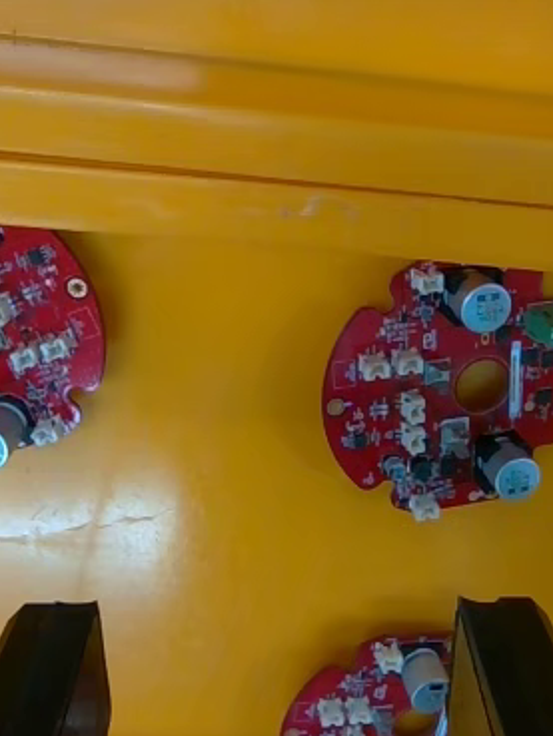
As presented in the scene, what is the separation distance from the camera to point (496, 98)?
0.734 ft

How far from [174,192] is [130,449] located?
0.12 m

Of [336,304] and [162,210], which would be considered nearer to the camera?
[162,210]

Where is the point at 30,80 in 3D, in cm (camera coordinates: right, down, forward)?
(-5.7, -6.6, 17.3)

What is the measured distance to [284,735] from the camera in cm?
31.6

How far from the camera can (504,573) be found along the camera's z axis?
306mm

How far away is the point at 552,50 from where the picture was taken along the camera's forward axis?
221mm

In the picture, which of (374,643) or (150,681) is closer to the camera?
(374,643)

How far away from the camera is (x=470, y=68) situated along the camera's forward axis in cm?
22.3

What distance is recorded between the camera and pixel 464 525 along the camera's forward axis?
295mm

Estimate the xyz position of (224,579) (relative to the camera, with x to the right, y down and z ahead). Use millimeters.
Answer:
(-19, 76, 301)

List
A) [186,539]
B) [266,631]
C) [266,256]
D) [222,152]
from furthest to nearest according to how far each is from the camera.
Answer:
1. [266,631]
2. [186,539]
3. [266,256]
4. [222,152]

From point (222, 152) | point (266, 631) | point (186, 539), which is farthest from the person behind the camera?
point (266, 631)

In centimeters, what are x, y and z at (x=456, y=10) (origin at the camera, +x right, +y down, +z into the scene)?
(5.2, -10.4, 21.6)

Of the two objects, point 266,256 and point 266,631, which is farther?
point 266,631

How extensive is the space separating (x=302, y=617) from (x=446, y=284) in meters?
0.14

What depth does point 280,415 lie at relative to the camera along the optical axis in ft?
0.89

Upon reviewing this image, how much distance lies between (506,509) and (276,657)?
0.11 m

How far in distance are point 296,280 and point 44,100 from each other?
4.19 inches

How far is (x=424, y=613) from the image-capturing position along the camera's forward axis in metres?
0.31

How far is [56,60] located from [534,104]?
136 millimetres

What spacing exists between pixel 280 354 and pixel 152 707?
0.16 meters

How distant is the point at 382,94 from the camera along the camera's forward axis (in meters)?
0.21
